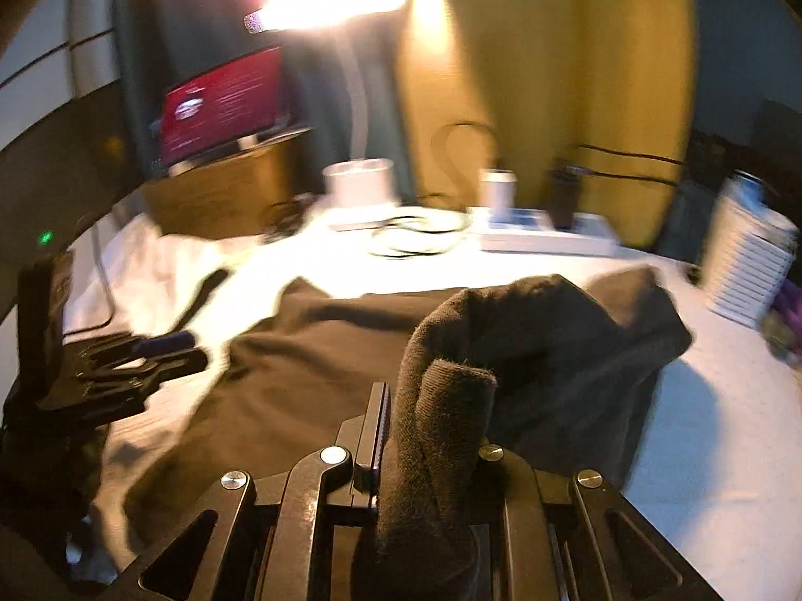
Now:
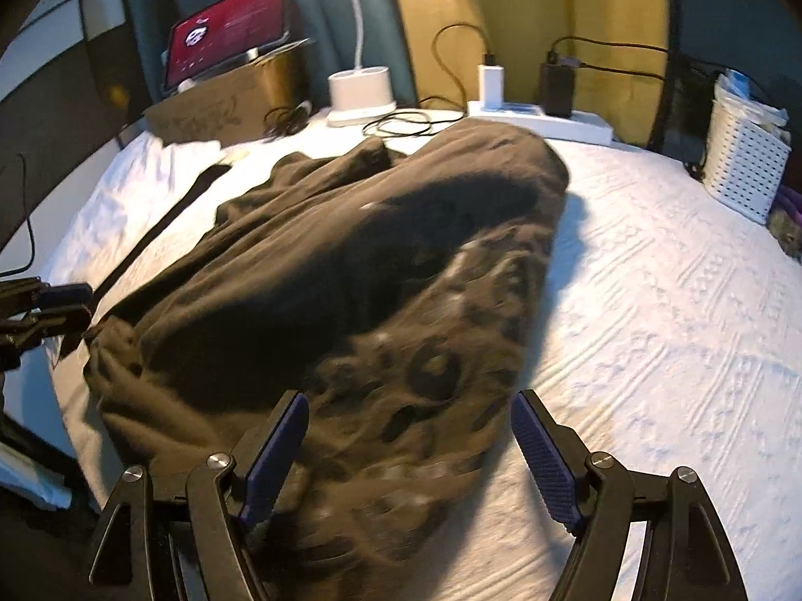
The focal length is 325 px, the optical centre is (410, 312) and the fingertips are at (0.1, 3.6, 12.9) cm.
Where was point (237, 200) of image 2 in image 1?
[249, 341]
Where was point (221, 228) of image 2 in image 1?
[238, 375]
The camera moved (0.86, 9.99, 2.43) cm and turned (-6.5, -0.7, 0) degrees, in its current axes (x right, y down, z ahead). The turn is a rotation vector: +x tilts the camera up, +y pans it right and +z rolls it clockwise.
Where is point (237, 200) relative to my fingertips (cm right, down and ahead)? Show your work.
Same point in image 1: (249, 341)
Lens distortion: too large to triangulate
Depth by eye ≈ 24.4 cm
Right of the camera ≈ -15.2 cm
Down from the camera ≈ -9.9 cm
Offset = (right, down, depth) − fingertips = (-15.2, -9.9, 24.4) − (0.1, 3.6, 12.9) = (-15.3, -13.5, 11.5) cm
Between the fingers? no
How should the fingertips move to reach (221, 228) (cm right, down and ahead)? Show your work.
Same point in image 1: (238, 375)
Lens distortion: too large to triangulate
Depth by eye ≈ 23.9 cm
Right of the camera ≈ -16.4 cm
Down from the camera ≈ -7.3 cm
Offset = (right, down, depth) − fingertips = (-16.4, -7.3, 23.9) − (0.1, 3.6, 12.9) = (-16.5, -10.9, 11.0) cm
Between the fingers? no
